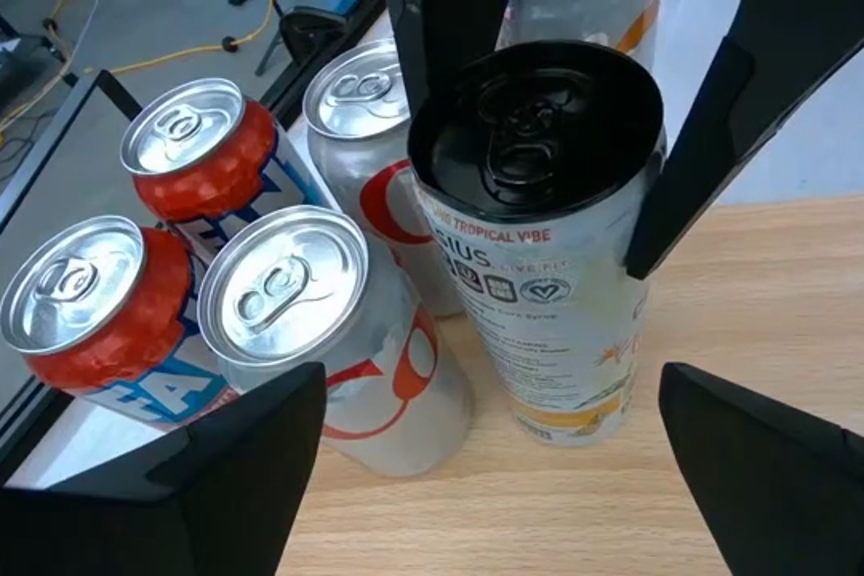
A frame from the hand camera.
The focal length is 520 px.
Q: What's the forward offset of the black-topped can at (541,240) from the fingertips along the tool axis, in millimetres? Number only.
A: 5
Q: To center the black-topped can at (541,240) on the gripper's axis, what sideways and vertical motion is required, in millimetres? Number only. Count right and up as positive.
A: (10, 30)
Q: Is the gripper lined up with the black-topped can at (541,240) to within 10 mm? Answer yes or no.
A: No.
